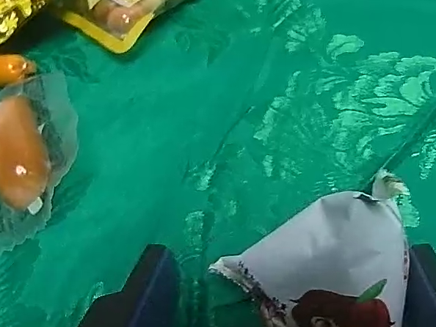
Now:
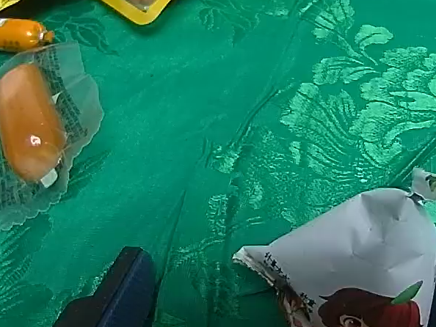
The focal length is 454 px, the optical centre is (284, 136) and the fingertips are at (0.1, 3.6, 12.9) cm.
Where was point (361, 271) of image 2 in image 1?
[323, 272]
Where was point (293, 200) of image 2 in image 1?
[265, 212]
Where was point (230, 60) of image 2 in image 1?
[204, 80]
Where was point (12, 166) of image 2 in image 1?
[2, 195]
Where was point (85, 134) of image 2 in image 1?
[65, 163]
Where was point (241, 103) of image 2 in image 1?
[216, 121]
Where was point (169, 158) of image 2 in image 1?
[149, 178]
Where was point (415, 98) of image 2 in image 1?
[386, 104]
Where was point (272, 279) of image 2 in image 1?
[248, 287]
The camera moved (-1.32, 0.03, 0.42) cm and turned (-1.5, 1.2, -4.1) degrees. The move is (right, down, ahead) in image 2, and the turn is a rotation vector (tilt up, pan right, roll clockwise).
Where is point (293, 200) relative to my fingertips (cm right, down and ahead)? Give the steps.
Match in image 1: (265, 212)
Lens distortion: small
With the camera's turn undone = (265, 212) rotated by (1.5, -1.2, 4.1) degrees = (251, 198)
Parallax in x = 251 - 293 = -42 px
Pixels from centre = 251 - 284 = -33 px
Depth = (focal length × move right - pixels from centre × move ahead) / parallax = (454 × (-1.32) - (-33) × 0.42) / (-42) = (-599.28 - (-13.86)) / (-42) = -585.42 / (-42) = 13.9 cm
Right of the camera = (x - centre x) × depth / focal length = (293 - 284) × 13.9 / 454 = 0.3 cm
Down from the camera = (y - centre y) × depth / focal length = (200 - 136) × 13.9 / 454 = 2.0 cm
From the fingertips = (right, down, depth) - fingertips = (0.3, 2.0, 13.9) - (0.1, 3.6, 12.9) = (0.2, -1.6, 1.0) cm
Is that point where the fingertips would close? maybe
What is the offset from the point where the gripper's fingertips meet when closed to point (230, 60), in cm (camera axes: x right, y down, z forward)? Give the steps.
Match in image 1: (204, 80)
Lens distortion: small
With the camera's turn undone = (204, 80) rotated by (1.5, -1.2, 4.1) degrees = (199, 62)
Parallax in x = 199 - 230 = -31 px
Pixels from centre = 199 - 284 = -85 px
Depth = (focal length × move right - pixels from centre × move ahead) / parallax = (454 × (-1.32) - (-85) × 0.42) / (-31) = (-599.28 - (-35.7)) / (-31) = -563.58 / (-31) = 18.2 cm
Right of the camera = (x - centre x) × depth / focal length = (230 - 284) × 18.2 / 454 = -2.2 cm
Down from the camera = (y - centre y) × depth / focal length = (60 - 136) × 18.2 / 454 = -3.0 cm
From the fingertips = (right, down, depth) - fingertips = (-2.2, -3.0, 18.2) - (0.1, 3.6, 12.9) = (-2.3, -6.6, 5.3) cm
Is that point where the fingertips would close? no
